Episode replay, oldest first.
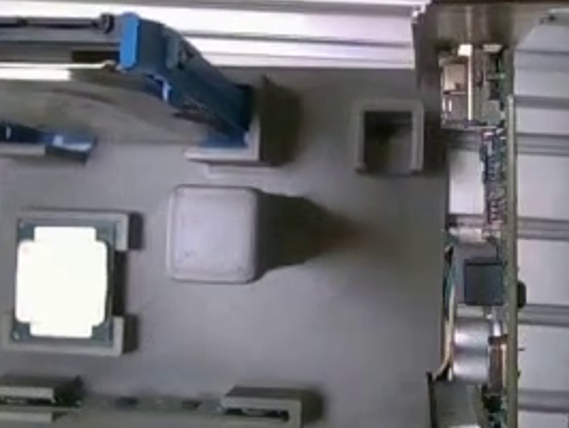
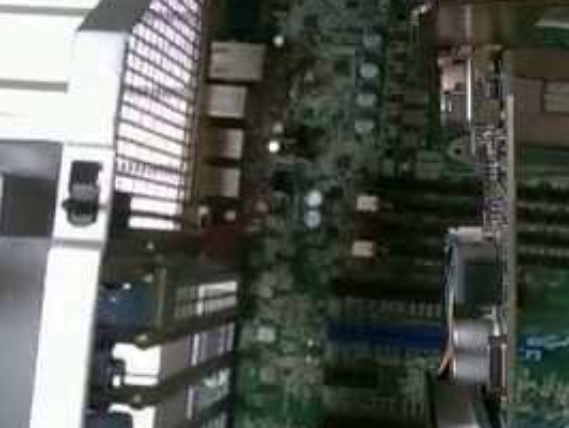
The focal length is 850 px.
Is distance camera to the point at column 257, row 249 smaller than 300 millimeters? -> no
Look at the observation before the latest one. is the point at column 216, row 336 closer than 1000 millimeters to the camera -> yes
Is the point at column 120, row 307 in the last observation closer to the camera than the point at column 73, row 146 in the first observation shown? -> yes
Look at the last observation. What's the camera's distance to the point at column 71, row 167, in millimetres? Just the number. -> 262
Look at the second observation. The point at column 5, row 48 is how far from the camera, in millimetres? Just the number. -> 454
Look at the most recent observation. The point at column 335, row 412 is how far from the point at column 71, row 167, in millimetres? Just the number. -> 189
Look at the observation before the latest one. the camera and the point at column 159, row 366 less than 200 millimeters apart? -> no
